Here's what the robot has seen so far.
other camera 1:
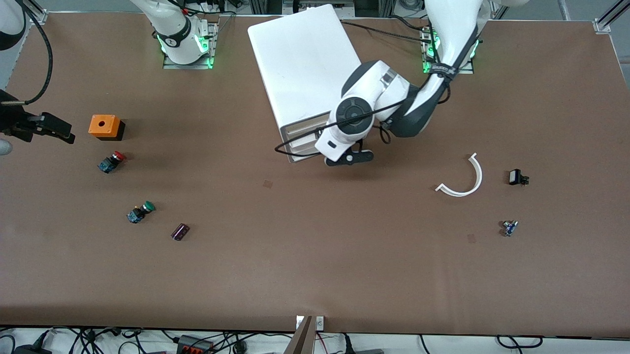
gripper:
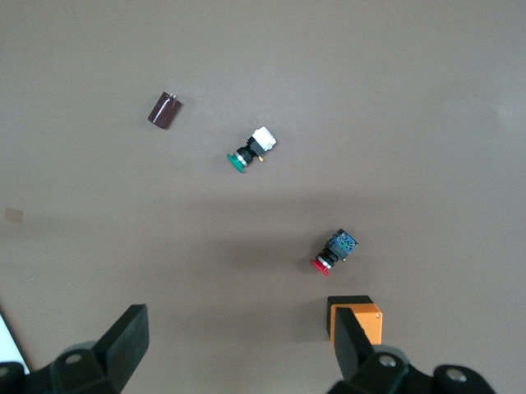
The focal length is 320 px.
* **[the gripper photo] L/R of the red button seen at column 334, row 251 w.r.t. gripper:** right
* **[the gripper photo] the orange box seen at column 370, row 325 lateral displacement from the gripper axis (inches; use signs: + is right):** 7
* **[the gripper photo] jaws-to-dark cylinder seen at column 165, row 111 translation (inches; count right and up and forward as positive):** [-6, 6, 14]
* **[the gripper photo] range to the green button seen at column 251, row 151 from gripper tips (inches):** 14
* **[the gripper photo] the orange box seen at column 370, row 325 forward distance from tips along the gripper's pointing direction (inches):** 13
